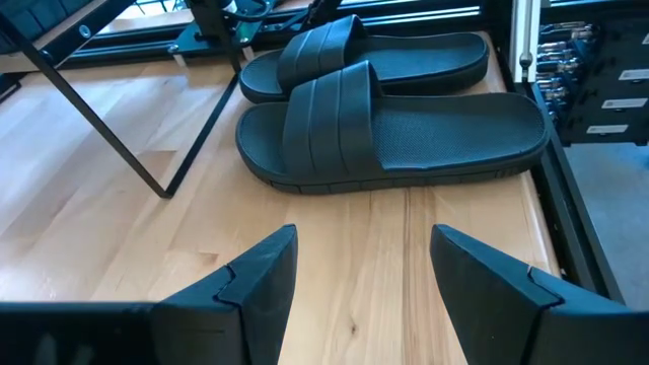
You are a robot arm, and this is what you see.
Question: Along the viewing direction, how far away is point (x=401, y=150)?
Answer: 10.5 inches

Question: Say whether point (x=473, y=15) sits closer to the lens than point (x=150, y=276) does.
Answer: nope

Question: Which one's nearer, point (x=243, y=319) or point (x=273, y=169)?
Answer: point (x=243, y=319)

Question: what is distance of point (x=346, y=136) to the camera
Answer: 9.7 inches

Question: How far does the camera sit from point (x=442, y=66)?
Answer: 12.1 inches

